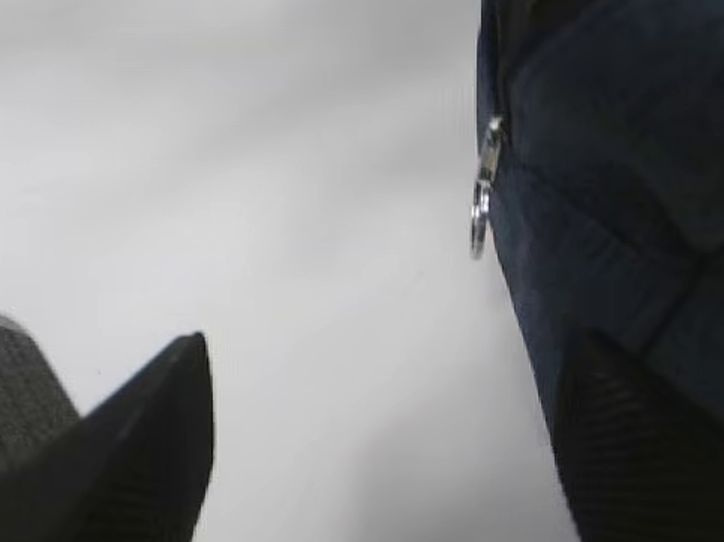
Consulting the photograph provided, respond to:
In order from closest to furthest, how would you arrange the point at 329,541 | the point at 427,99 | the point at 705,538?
the point at 705,538 < the point at 329,541 < the point at 427,99

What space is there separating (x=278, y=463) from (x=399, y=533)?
4.5 centimetres

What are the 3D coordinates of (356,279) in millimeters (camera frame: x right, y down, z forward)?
(-2, 3, 278)

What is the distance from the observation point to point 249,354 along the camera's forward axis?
0.267m

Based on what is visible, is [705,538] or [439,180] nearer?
[705,538]

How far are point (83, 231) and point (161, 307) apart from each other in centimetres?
5.3

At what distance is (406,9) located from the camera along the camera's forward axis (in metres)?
0.356

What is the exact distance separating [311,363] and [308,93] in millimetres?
134

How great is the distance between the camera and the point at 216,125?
1.078 feet

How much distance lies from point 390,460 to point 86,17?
0.913 ft

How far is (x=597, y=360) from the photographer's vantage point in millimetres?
104

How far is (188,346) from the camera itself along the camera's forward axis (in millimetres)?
114

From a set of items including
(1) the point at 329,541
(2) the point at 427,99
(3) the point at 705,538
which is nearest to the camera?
(3) the point at 705,538

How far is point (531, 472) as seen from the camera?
235 mm

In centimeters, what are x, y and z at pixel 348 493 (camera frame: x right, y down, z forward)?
(-0.4, 7.0, 23.9)

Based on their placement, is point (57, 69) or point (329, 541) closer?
point (329, 541)

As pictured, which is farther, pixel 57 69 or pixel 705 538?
pixel 57 69

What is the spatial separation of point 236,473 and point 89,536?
0.574ft

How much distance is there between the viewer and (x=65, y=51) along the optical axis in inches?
14.37

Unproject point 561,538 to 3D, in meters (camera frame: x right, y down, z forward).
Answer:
(0.060, 0.080, 0.225)

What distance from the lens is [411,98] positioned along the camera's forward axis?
32.4 centimetres

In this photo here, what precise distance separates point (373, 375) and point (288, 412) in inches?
1.24

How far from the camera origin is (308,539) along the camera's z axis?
0.764 ft
